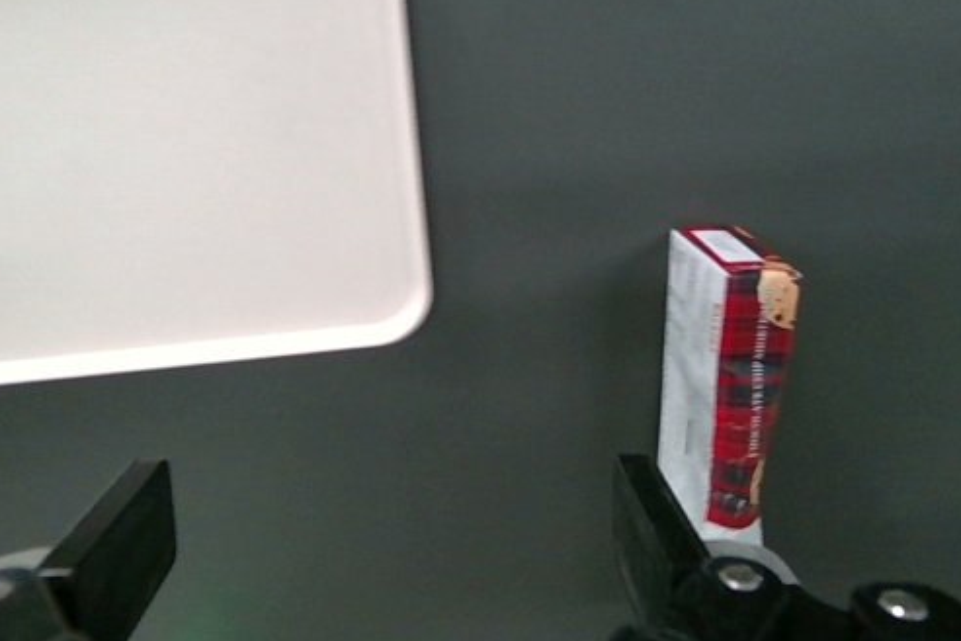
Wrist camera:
Q1. Which side edge, right or left, could the box at (733, 374) reach with the shorter sideways trip?
1: right
2: left
A1. 1

Q2. Stitching this image onto the right end of a panorama, would the box at (733, 374) sit nearer the stitch line than the far edge?
1: no
2: yes
A2. 1

